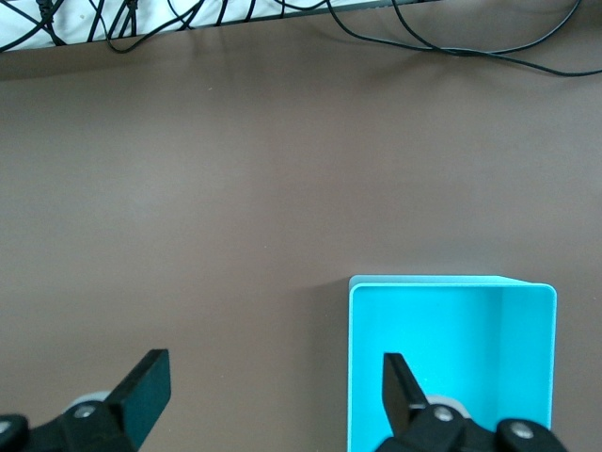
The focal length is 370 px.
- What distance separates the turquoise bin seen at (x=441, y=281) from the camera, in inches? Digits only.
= 17.9
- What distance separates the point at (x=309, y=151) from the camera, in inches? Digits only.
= 20.4
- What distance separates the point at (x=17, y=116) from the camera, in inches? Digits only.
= 20.8
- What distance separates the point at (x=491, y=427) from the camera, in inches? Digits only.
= 20.7
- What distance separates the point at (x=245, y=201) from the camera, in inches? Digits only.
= 20.7
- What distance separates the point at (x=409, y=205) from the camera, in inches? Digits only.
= 20.4
